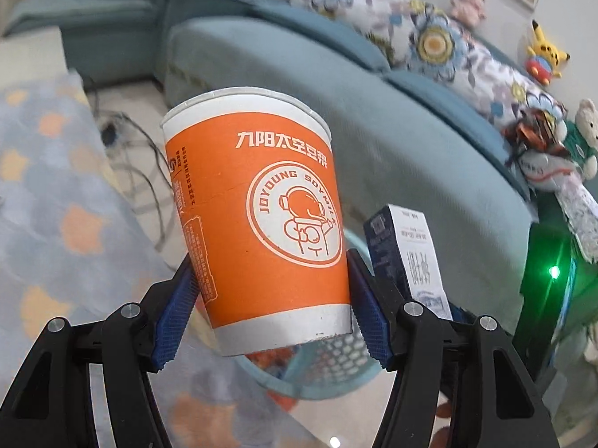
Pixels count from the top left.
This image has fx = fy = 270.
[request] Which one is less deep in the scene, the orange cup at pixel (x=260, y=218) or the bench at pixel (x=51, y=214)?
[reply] It looks like the orange cup is nearer.
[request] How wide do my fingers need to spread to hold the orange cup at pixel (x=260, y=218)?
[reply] It measures about 65 millimeters.
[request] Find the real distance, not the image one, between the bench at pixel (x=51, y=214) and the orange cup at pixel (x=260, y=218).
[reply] ~236 millimeters
